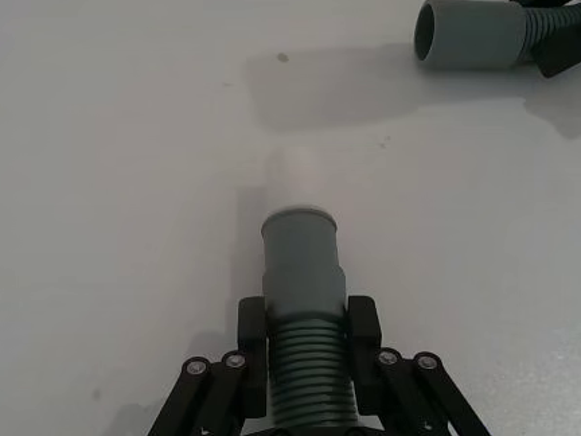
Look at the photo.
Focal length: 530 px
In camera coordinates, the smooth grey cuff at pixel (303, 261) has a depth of 0.17m.
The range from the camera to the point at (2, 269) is 0.20m.
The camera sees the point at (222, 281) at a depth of 0.21m.
